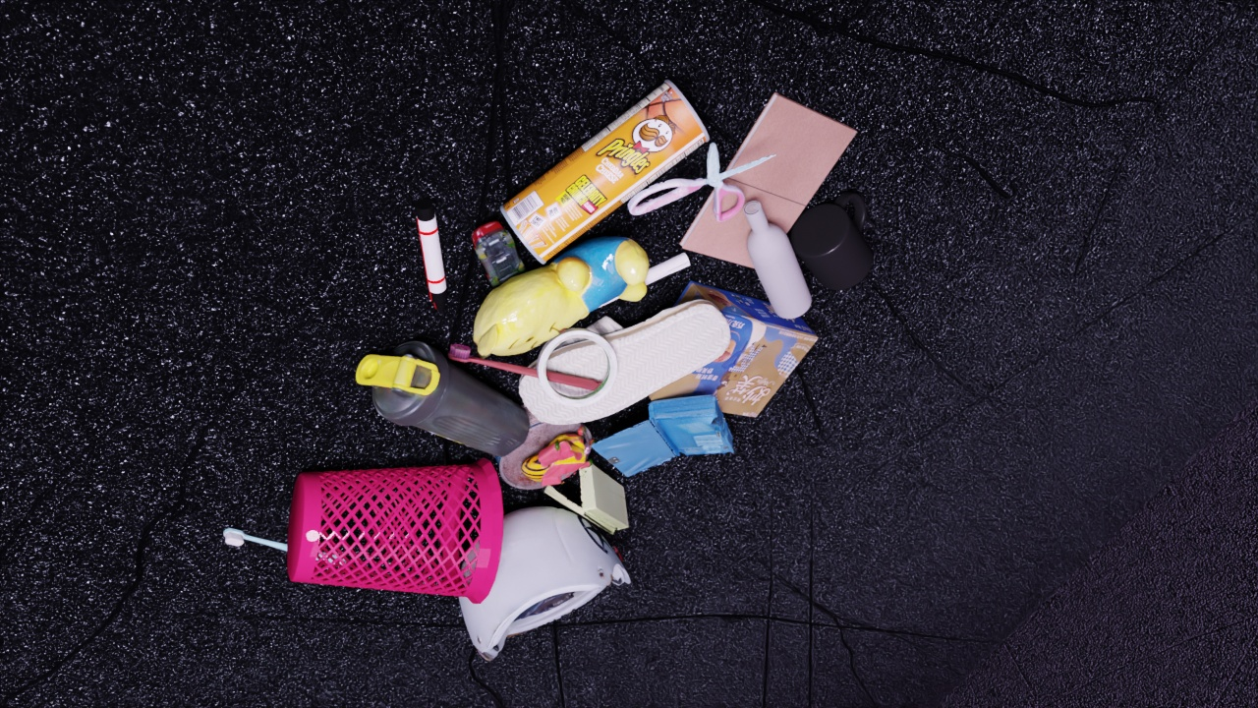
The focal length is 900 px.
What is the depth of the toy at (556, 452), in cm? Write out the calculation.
Edge pixels: (526, 477), (591, 438)
Physical span parallel to the image plane ≈ 9.9 cm
Apparent span = √((591 - 526)² + (477 - 438)²) = 76 px
Depth = focal length · physical span / apparent span = 900 · 9.9 / 76 = 117.2 cm
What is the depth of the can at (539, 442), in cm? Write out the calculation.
Edge pixels: (501, 478), (581, 425)
Physical span parallel to the image plane ≈ 12.8 cm
Apparent span = √((581 - 501)² + (478 - 425)²) = 96 px
Depth = focal length · physical span / apparent span = 900 · 12.8 / 96 = 120.0 cm
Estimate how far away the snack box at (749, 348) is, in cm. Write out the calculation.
Edge pixels: (678, 300), (816, 342)
Physical span parallel to the image plane ≈ 19.5 cm
Apparent span = √((816 - 678)² + (342 - 300)²) = 144 px
Depth = focal length · physical span / apparent span = 900 · 19.5 / 144 = 121.9 cm
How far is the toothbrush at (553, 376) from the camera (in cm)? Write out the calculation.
Edge pixels: (448, 351), (601, 384)
Physical span parallel to the image plane ≈ 18.6 cm
Apparent span = √((601 - 448)² + (384 - 351)²) = 157 px
Depth = focal length · physical span / apparent span = 900 · 18.6 / 157 = 106.6 cm
